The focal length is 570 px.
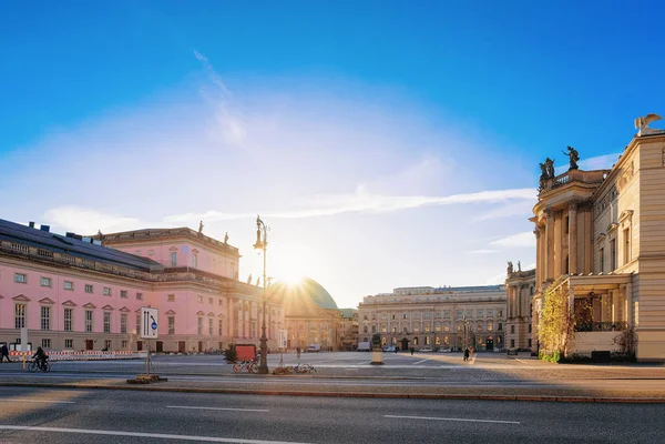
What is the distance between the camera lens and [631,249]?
1838 inches

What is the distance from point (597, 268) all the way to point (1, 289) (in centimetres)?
6450

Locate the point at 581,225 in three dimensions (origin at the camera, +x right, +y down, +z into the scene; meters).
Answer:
(27.32, 0.43, 62.69)

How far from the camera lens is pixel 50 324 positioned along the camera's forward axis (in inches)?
2751

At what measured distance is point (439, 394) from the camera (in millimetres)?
19203

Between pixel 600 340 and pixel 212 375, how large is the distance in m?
31.9

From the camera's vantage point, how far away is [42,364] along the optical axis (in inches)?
1442

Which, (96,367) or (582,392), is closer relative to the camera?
(582,392)

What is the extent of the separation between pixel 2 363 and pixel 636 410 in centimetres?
5056

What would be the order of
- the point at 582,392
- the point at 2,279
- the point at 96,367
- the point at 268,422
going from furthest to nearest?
the point at 2,279, the point at 96,367, the point at 582,392, the point at 268,422

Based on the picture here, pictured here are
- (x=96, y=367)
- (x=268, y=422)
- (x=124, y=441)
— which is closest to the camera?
(x=124, y=441)

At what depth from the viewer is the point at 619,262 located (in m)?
50.2

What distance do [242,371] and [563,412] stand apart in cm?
2413

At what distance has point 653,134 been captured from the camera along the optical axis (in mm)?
43406

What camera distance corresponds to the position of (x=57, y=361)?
56.2 metres

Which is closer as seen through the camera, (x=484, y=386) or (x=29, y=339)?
(x=484, y=386)

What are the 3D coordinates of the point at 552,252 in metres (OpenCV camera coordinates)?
(25.53, 3.54, 66.25)

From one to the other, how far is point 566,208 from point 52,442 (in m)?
62.5

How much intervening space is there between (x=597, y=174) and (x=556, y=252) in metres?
9.61

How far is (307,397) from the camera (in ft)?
63.7

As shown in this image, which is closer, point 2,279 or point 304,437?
point 304,437

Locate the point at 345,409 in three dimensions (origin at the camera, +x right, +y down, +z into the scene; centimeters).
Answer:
(36, 531, 1622)

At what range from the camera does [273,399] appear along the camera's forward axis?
1912 centimetres
